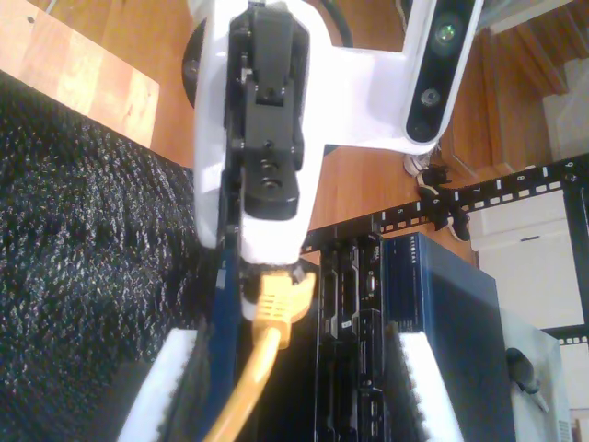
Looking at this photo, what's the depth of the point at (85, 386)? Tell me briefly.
50.7 cm, roughly.

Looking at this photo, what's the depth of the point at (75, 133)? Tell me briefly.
54.5 cm, roughly.

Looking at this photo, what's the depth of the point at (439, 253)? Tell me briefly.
60.7 cm, roughly.

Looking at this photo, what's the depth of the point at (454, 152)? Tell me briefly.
289.5 cm, roughly.

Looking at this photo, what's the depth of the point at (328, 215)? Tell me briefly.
224.6 cm, roughly.

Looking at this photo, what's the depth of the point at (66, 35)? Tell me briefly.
66.5 cm, roughly.

